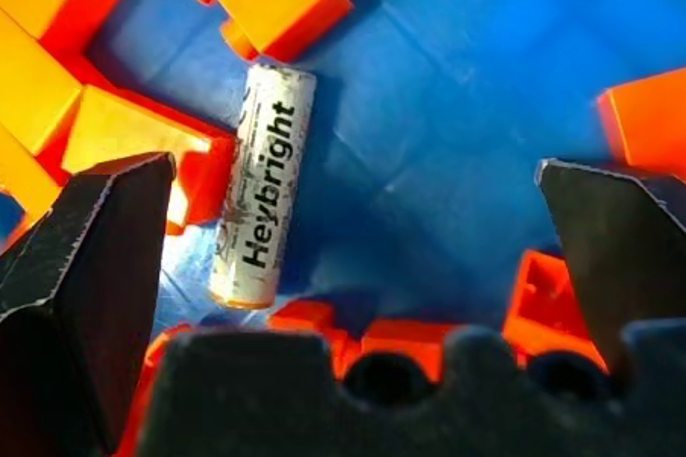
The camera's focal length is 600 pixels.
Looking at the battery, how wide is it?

approx. 1.3 cm

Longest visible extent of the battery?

approx. 4.6 cm

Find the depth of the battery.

approx. 11.3 cm

